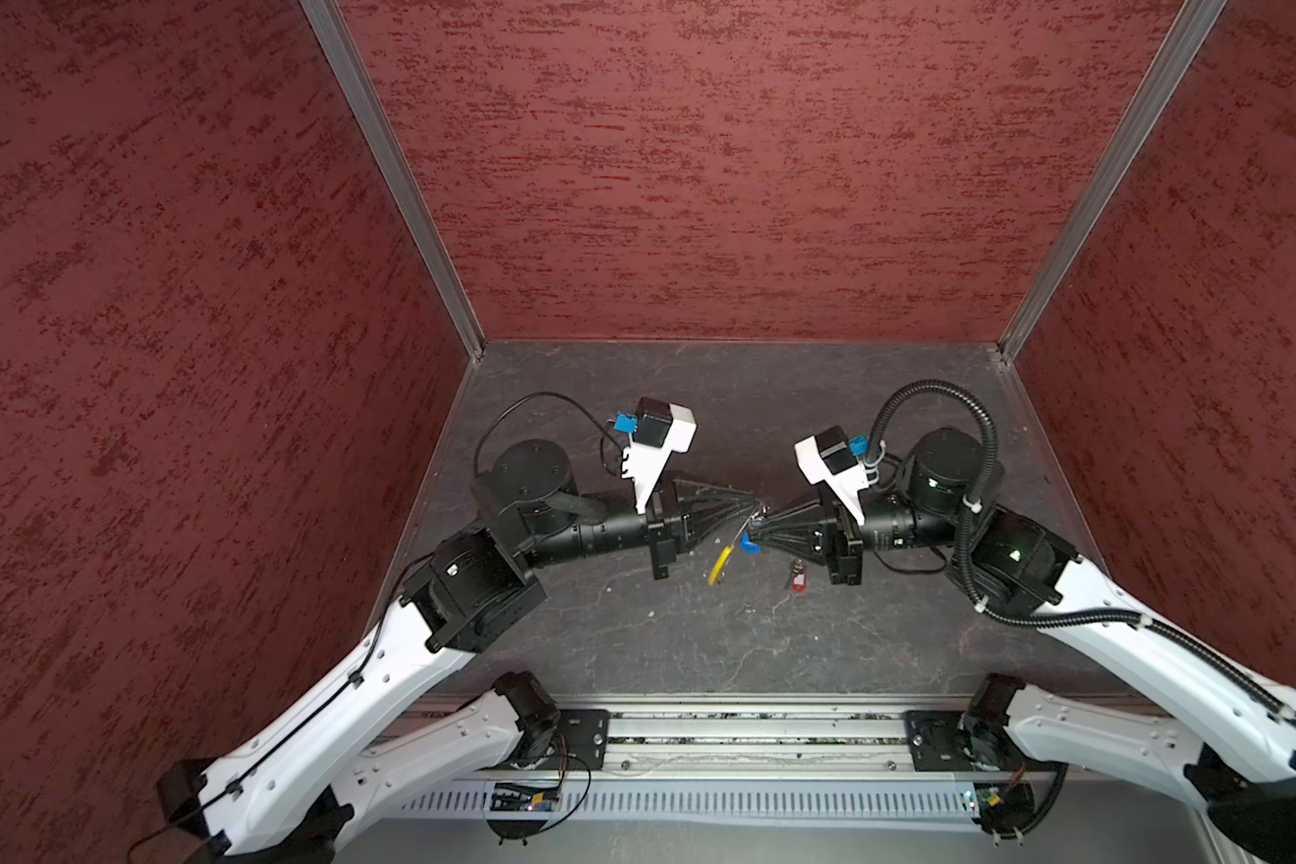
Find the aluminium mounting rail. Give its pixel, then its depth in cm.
(645, 742), 76.7 cm
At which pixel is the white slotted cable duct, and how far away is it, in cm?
(580, 803), 69.8 cm
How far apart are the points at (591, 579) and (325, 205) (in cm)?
67.7
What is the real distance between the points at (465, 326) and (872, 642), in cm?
100.8
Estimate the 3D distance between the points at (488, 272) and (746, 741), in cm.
95.0
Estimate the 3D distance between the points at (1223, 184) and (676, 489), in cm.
84.7
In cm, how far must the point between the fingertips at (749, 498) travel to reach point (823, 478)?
7.4
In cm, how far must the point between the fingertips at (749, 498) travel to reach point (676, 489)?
7.6
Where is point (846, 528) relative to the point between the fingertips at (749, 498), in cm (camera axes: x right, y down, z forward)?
9.0, 2.7, -0.7
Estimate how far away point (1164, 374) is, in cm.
84.9
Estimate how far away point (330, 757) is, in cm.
41.1
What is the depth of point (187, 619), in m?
0.591
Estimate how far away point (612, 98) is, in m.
0.863
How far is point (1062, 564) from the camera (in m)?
0.481
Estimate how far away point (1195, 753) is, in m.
0.483
